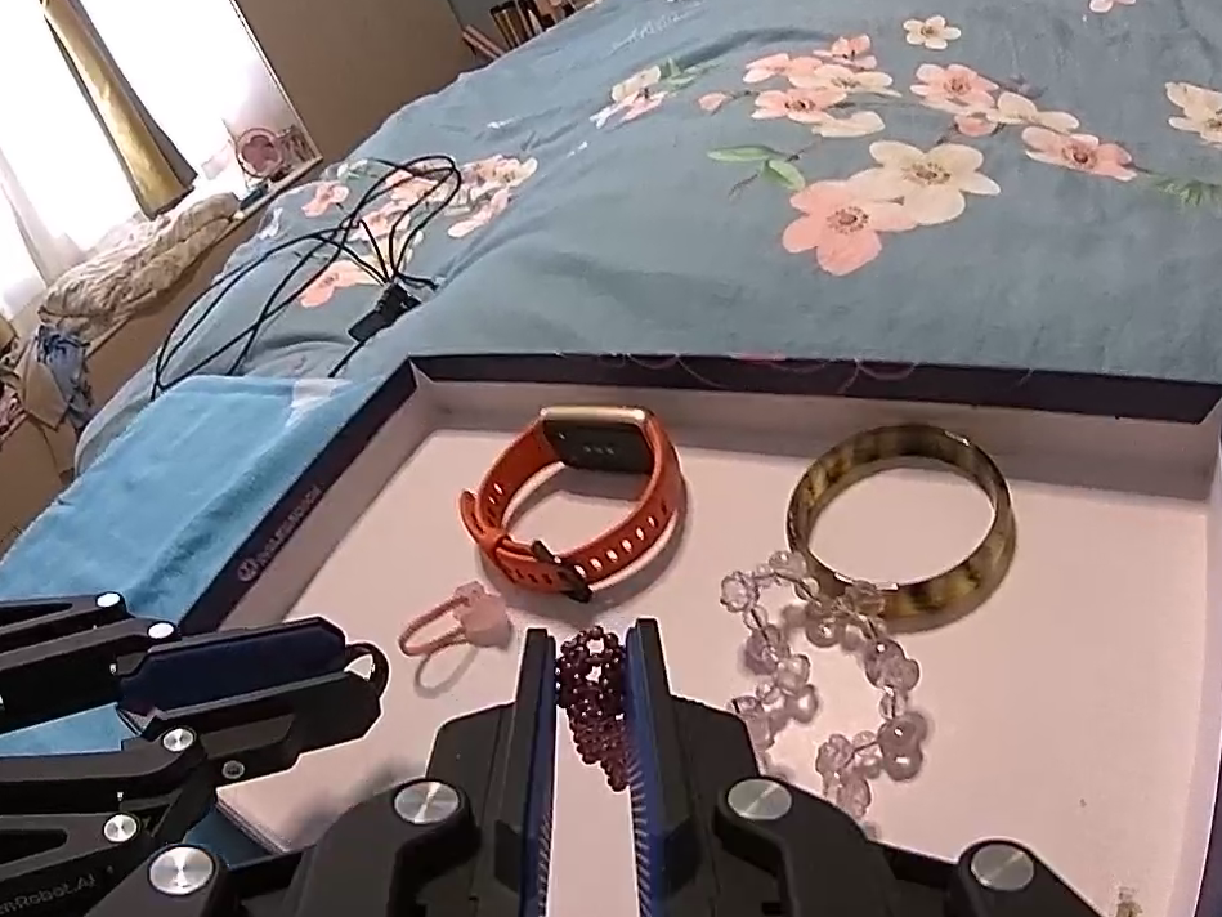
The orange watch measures 6.6 cm across.
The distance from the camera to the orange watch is 25.4 cm.
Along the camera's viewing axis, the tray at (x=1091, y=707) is 14.4 cm out.
